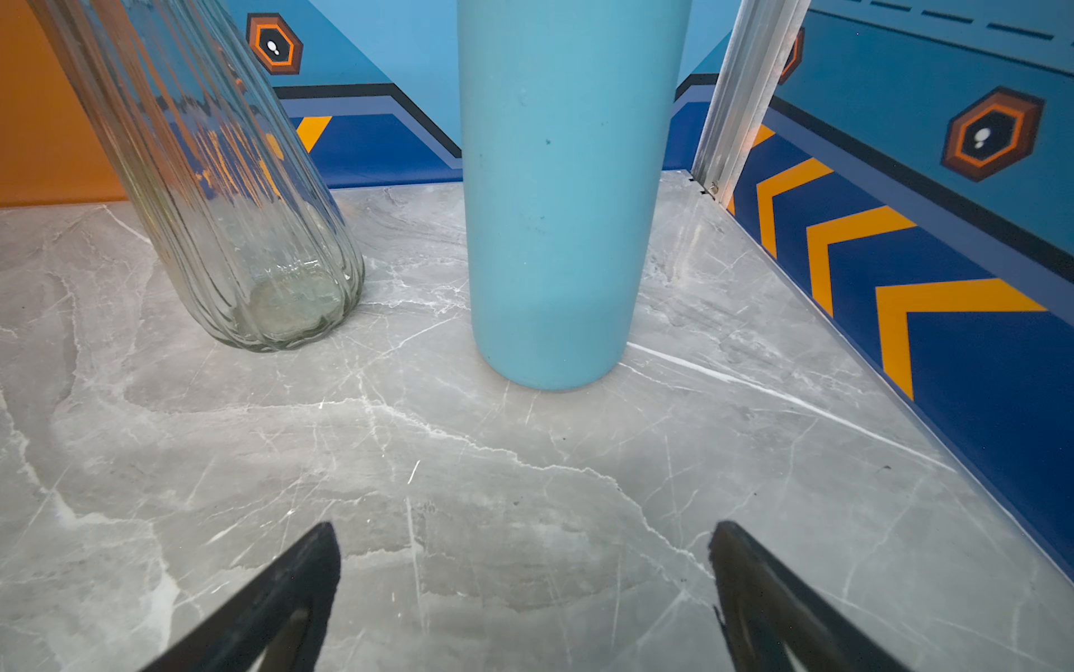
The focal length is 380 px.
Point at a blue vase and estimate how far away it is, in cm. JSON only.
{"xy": [568, 68], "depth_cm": 12.4}
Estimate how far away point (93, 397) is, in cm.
21.9
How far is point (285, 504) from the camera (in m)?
0.18
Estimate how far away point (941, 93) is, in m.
0.25
